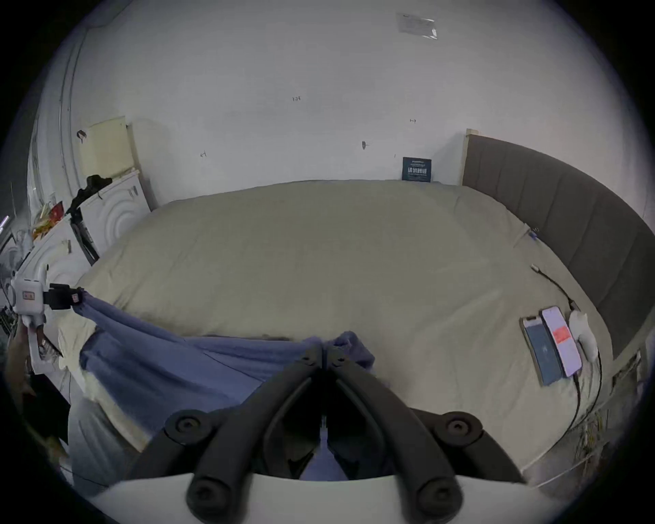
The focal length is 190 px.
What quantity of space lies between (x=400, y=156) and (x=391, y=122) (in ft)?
0.654

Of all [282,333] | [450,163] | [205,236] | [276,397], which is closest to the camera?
[276,397]

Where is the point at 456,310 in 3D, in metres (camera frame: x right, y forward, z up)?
(0.218, 0.275, -0.082)

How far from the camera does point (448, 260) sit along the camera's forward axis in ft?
1.213

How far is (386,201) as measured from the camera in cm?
65.5

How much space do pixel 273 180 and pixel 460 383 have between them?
1.183m

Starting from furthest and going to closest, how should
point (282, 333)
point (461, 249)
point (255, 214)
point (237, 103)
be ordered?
point (237, 103) > point (255, 214) > point (461, 249) > point (282, 333)

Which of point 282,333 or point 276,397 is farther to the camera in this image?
point 282,333

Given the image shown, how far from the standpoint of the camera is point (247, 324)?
29.0 centimetres

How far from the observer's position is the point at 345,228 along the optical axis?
505 millimetres

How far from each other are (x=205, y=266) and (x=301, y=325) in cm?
30.5

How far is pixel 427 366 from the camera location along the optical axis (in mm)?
216

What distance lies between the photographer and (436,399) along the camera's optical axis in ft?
0.586

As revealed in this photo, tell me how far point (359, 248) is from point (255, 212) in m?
0.429

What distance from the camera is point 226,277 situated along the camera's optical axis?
0.381 meters

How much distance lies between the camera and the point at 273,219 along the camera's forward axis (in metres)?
0.591

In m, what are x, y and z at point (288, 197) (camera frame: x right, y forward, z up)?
(-0.163, 0.766, 0.269)

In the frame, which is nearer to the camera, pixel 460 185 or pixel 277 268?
pixel 277 268

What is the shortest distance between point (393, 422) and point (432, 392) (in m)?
0.216

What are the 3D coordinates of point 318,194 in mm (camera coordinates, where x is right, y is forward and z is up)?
(-38, 764, 278)

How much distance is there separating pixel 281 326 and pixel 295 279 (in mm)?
106

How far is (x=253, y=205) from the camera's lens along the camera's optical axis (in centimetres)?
72.9

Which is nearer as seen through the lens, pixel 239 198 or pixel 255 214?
pixel 255 214
